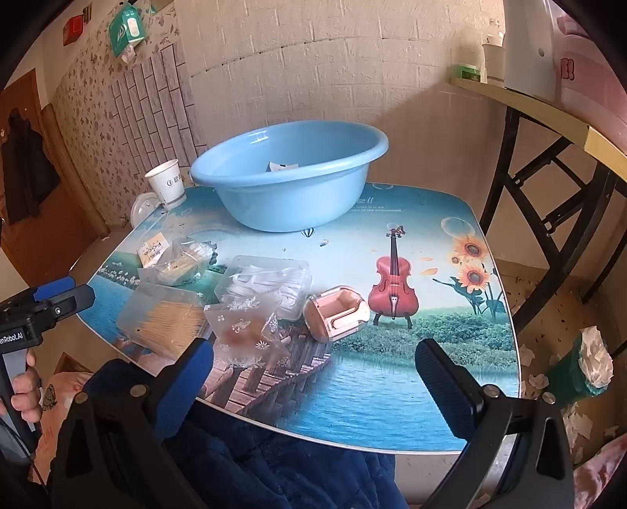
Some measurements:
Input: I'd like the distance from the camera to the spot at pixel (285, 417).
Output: Approx. 14.6 centimeters
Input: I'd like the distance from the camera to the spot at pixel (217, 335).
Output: Approx. 16.9 centimeters
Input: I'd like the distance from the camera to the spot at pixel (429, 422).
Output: Approx. 12.9 centimeters
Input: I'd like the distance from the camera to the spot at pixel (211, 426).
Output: Approx. 15.7 centimeters
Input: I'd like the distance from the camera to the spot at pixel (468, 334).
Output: Approx. 17.1 centimeters
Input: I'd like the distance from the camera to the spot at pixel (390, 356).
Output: Approx. 17.1 centimeters
